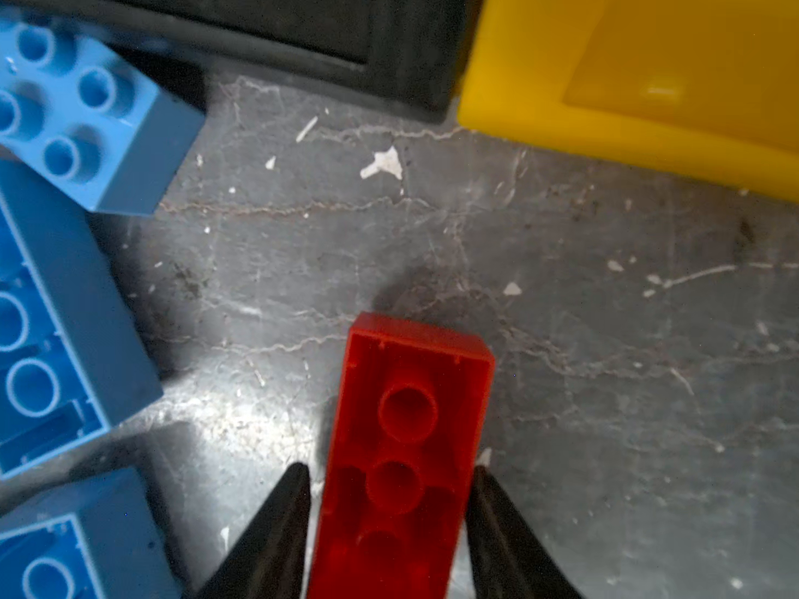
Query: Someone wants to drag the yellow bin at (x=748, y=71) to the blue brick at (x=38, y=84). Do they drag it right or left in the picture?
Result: left
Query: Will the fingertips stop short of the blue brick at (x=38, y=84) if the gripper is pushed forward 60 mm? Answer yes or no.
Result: no
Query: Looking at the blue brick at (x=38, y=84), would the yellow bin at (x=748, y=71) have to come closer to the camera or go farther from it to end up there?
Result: farther
